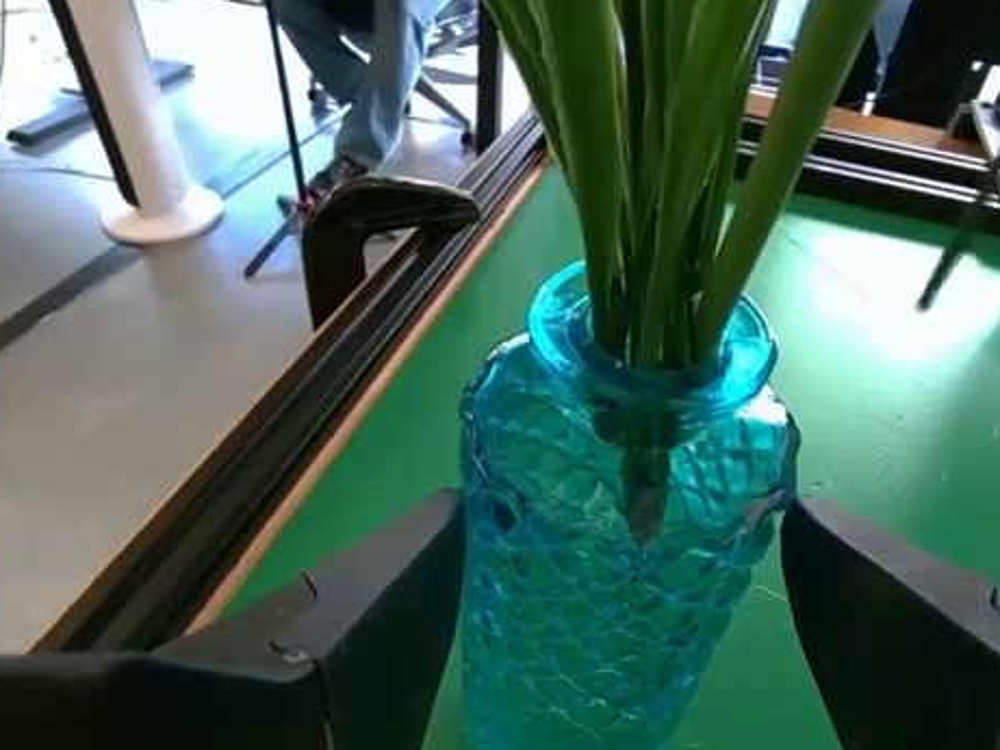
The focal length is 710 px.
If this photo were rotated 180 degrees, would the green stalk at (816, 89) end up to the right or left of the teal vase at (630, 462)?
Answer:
left
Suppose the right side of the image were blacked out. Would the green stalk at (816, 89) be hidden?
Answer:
yes
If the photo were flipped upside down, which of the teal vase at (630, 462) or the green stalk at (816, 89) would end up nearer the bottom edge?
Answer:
the green stalk
